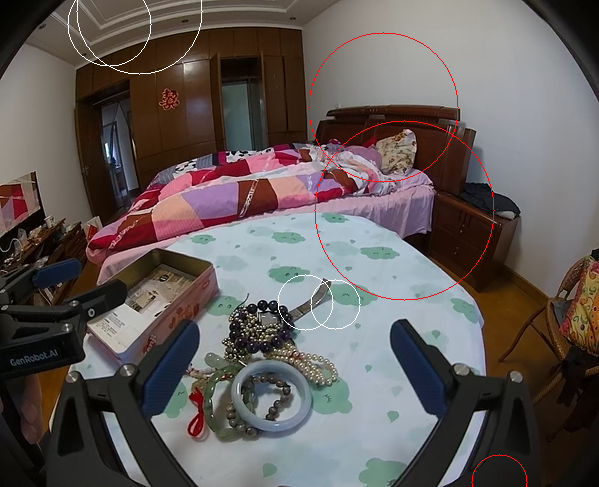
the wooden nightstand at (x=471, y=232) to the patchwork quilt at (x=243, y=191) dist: 127.0 centimetres.
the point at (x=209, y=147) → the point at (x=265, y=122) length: 88.8 centimetres.
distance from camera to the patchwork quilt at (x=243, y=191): 98.1 centimetres.
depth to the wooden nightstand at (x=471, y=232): 103.4 centimetres.
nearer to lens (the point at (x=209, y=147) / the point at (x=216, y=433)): The point at (x=216, y=433).
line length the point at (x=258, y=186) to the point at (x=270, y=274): 75.1 centimetres.
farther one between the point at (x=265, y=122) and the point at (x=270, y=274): The point at (x=265, y=122).
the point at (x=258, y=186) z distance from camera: 102.7 centimetres.
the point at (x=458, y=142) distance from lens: 107.1 centimetres.
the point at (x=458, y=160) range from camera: 110.6 centimetres.
